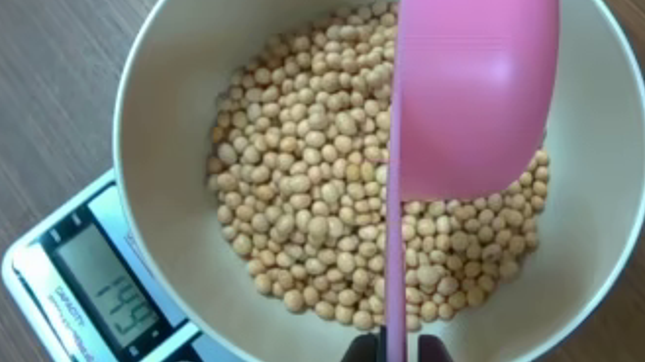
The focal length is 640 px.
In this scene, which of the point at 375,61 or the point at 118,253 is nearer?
the point at 375,61

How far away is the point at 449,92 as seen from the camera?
0.094m

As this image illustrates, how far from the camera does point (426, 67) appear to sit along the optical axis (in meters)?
0.093

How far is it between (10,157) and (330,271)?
0.555 ft

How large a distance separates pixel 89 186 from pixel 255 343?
12.9 cm

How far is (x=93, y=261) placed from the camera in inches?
10.84

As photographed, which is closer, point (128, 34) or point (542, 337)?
point (542, 337)

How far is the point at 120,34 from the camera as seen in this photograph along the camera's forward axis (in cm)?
32.4

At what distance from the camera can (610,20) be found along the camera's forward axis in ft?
0.648

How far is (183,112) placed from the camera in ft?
0.763

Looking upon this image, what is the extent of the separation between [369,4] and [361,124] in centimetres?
5.6

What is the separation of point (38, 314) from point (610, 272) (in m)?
0.220

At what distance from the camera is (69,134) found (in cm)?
31.0

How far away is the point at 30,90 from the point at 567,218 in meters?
0.252

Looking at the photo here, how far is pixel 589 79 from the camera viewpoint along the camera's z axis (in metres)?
0.213

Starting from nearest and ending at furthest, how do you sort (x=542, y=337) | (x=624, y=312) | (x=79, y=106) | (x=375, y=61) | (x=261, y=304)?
(x=542, y=337)
(x=261, y=304)
(x=375, y=61)
(x=624, y=312)
(x=79, y=106)

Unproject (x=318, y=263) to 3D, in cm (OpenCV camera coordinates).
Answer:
(-0.1, 2.9, 23.4)

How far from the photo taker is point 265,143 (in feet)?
0.793

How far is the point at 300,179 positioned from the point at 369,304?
0.052 m

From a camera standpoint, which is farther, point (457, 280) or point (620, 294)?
point (620, 294)

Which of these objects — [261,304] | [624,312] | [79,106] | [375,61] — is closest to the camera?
[261,304]

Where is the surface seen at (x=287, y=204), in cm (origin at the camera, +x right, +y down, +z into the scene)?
(-1.2, 0.8, 23.7)

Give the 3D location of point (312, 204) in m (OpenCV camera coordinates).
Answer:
(-0.003, 0.008, 0.233)
